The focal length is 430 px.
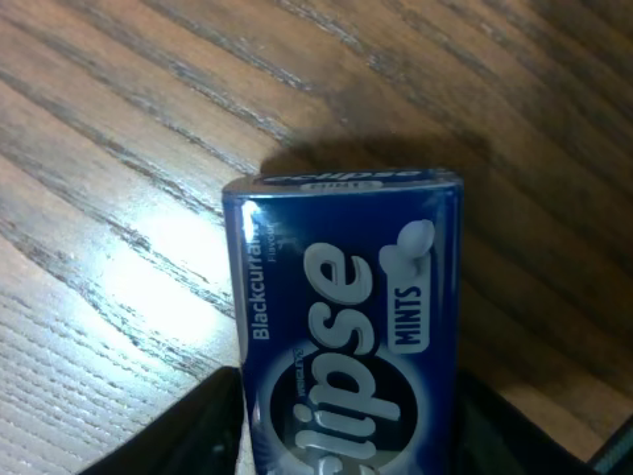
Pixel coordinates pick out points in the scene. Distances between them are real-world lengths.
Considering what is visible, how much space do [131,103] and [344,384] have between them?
0.069 metres

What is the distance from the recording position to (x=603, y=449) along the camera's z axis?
0.098 meters

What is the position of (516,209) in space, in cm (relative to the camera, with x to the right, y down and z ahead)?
(4.2, -0.6, 8.7)

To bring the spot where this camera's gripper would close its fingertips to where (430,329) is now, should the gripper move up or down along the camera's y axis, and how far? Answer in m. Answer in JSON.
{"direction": "up", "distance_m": 0.018}

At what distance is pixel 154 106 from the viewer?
0.290 feet

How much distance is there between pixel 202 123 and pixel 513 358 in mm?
85

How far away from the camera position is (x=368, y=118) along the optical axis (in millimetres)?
85

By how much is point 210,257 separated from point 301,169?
2.8cm

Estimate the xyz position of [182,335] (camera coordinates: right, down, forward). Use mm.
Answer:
(-31, 23, 101)

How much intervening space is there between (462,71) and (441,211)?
0.032m

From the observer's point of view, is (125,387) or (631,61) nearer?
(631,61)

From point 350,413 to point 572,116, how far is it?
0.234 feet

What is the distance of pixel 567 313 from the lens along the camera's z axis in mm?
91

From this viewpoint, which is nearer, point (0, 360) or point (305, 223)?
point (305, 223)

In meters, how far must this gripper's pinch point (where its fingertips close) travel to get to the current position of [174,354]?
0.039

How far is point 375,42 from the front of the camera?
3.21 inches

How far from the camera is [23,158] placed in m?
0.094

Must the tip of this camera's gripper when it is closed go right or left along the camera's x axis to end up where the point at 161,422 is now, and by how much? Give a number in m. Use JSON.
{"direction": "left", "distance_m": 0.029}

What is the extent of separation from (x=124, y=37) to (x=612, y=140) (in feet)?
0.324

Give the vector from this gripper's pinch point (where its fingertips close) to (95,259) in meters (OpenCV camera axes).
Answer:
(-0.054, -0.029, 0.003)

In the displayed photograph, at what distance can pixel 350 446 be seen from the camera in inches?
3.11

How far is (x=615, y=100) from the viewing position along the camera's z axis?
0.261 ft

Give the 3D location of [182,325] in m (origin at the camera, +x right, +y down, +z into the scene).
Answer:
(-0.031, 0.020, 0.100)

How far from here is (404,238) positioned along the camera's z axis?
2.70 inches

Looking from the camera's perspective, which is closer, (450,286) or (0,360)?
(450,286)
